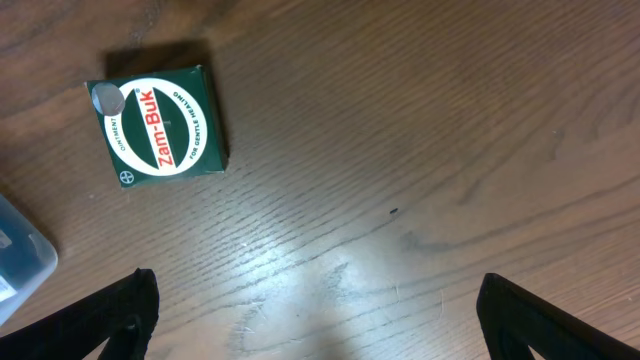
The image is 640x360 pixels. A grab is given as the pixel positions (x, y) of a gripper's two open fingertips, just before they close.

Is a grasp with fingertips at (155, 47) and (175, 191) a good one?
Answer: Yes

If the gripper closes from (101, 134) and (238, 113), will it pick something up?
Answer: Yes

